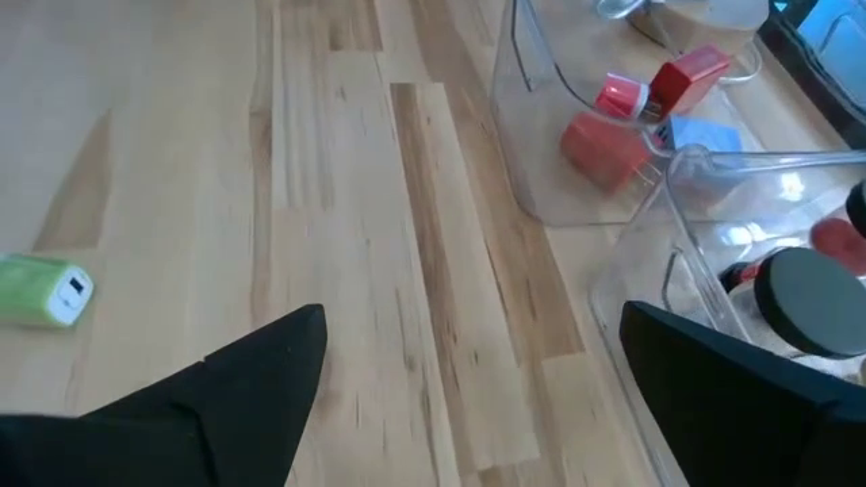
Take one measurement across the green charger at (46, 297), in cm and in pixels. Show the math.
True span ≈ 3.2 cm
Edges: (46, 259), (46, 326)
Span in the image = 326 − 259 = 67 px
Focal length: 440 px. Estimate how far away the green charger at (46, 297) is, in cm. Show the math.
Distance from the camera = focal length × true span / span in the image = 440 × 3.2 / 67 = 21.0 cm
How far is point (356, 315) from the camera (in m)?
0.248
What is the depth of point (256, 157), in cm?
29.2
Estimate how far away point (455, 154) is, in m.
0.319
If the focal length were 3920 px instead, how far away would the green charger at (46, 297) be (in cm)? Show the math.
Distance from the camera = focal length × true span / span in the image = 3920 × 3.2 / 67 = 187.2 cm
